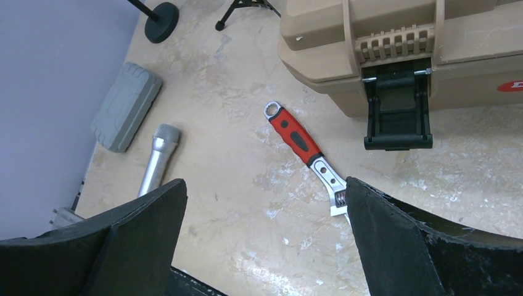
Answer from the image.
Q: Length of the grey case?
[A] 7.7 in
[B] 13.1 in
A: A
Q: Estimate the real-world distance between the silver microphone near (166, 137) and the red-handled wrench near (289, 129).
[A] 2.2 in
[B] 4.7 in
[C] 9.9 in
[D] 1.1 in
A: C
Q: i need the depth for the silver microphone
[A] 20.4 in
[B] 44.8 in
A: A
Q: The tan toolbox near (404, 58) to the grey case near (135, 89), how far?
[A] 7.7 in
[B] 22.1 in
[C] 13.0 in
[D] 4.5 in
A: B
